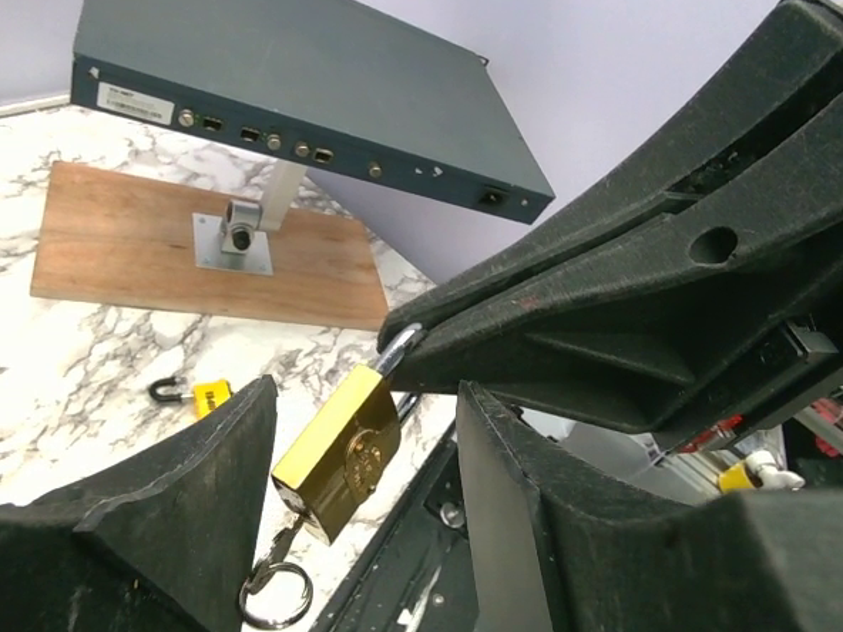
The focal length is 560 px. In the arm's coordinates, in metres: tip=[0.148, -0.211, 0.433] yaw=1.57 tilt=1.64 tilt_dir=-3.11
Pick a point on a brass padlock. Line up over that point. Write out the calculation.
Brass padlock: at (335, 463)
Where the gripper would land: (367, 394)
Offset right in the image: about -0.009 m
Offset up in the image: about -0.026 m
Image right, in the arm's axes = (cos(yaw), sin(yaw)) = (cos(1.57), sin(1.57)) = (0.001, 1.000)
Image up, in the arm's axes = (-sin(yaw), cos(yaw)) = (-1.000, 0.001)
Move = offset right * image right + offset up * image up = -0.009 * (0.001, 1.000) + (-0.026) * (-1.000, 0.001) = (0.026, -0.009) m
Goal = tip + move = (0.148, -0.211) + (0.026, -0.009) = (0.174, -0.220) m
Distance to move = sqrt(0.026^2 + (-0.009)^2) = 0.028 m
Already lined up (within 0.02 m)? 0.028 >= 0.02, so no
